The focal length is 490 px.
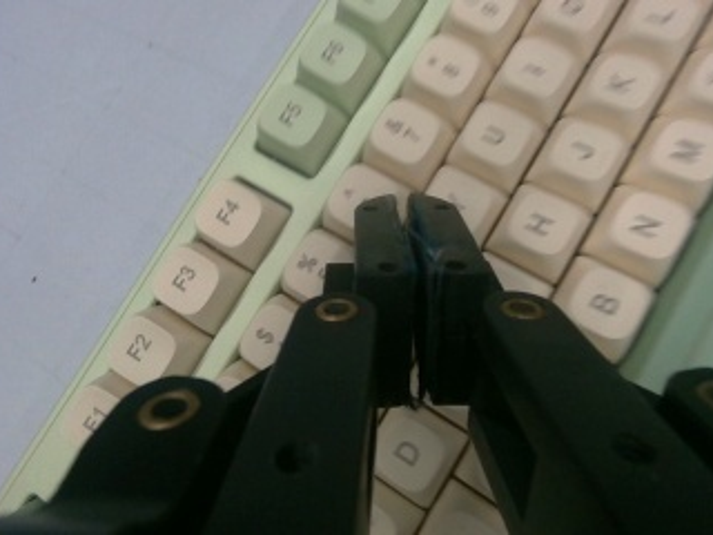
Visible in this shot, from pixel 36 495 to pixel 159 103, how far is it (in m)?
0.134

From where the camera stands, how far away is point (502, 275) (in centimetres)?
10.4

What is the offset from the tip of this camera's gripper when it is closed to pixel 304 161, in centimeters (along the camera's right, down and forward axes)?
(-2.2, -2.2, 1.4)

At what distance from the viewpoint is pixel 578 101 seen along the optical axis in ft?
0.358

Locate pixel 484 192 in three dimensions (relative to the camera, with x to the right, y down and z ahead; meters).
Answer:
(0.029, -0.017, 0.108)

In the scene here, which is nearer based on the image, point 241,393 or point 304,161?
point 241,393

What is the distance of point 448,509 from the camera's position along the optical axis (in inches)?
3.82

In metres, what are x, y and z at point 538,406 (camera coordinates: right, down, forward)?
(0.022, 0.017, 0.057)

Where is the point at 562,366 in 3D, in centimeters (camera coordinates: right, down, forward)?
(2.7, 1.3, 6.2)

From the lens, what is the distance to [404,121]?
0.375 feet

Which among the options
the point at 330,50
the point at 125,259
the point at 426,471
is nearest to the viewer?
the point at 426,471

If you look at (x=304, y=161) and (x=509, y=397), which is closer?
(x=509, y=397)

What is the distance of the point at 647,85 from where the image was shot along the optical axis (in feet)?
0.344

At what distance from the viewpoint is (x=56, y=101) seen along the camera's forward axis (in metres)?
0.201

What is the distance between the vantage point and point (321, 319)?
0.074 metres

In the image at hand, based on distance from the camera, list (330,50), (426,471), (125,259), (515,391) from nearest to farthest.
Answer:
(515,391) → (426,471) → (330,50) → (125,259)

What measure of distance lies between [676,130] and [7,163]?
0.761 ft

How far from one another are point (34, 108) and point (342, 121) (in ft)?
0.507

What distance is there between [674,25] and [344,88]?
0.077 metres

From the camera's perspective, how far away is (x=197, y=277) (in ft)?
0.381

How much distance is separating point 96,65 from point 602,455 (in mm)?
224

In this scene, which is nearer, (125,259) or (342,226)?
(342,226)

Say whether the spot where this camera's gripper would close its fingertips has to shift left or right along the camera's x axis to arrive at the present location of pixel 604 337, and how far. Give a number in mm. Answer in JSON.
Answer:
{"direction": "right", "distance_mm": 41}

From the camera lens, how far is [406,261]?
3.21 inches

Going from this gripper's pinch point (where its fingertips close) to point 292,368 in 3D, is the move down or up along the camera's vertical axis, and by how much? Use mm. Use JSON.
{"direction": "down", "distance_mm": 18}

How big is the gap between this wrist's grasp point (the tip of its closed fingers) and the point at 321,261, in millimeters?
18
